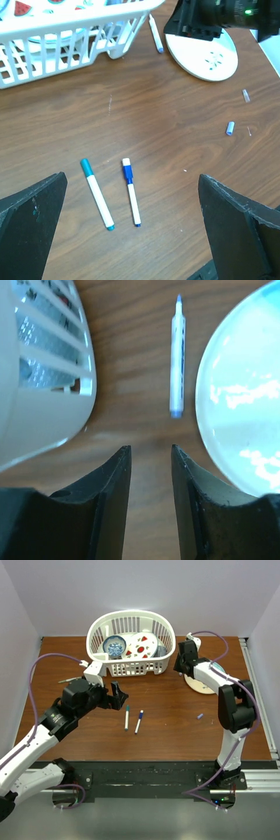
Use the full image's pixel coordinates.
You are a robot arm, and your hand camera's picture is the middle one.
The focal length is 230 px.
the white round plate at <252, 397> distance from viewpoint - 19.8 centimetres.
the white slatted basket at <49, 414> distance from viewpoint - 14.8 centimetres.
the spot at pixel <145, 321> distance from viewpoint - 22.4 centimetres.
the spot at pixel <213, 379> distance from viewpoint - 20.3 centimetres.
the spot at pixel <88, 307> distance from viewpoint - 23.6 centimetres.
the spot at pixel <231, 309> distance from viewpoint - 20.6 centimetres.
